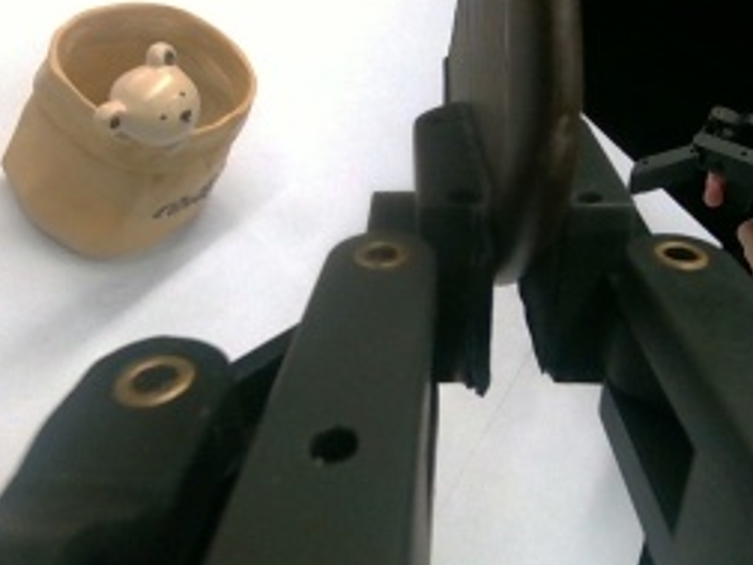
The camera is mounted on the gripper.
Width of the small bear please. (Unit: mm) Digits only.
27
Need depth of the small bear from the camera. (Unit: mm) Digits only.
209
